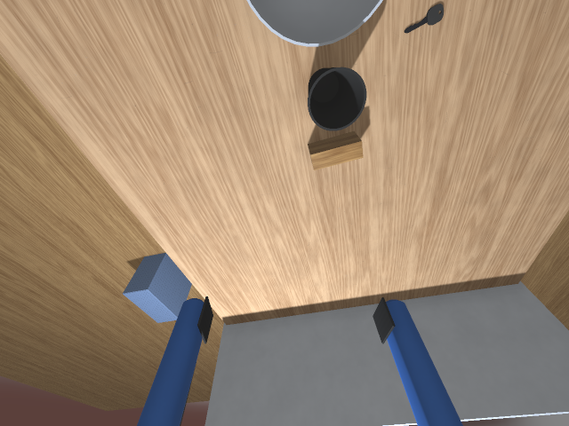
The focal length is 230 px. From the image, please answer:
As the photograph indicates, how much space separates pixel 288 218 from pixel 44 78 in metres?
0.476

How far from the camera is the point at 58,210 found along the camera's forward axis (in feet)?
4.505

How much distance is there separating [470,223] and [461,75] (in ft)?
1.176

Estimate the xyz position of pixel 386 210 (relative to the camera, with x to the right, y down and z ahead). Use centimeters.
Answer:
(23.6, -0.5, 52.9)

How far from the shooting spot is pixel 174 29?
319 mm

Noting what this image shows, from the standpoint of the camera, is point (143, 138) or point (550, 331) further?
point (550, 331)

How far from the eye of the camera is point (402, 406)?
1.873ft

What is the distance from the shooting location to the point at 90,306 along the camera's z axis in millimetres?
2031

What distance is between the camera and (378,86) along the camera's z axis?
0.369 m

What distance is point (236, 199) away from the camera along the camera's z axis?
0.499 m

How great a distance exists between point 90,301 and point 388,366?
2.409 m

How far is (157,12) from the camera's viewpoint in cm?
30.8

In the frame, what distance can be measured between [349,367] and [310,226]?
445 mm

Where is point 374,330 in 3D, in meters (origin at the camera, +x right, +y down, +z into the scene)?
(0.284, 0.371, 0.719)

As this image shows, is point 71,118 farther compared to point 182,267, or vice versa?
point 182,267

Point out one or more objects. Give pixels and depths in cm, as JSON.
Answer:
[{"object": "cup", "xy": [335, 98], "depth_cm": 36.8}, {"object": "block", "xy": [335, 150], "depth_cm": 38.4}, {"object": "key", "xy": [429, 18], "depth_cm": 31.6}]

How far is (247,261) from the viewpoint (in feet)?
2.062

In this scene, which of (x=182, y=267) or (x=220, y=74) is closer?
(x=220, y=74)
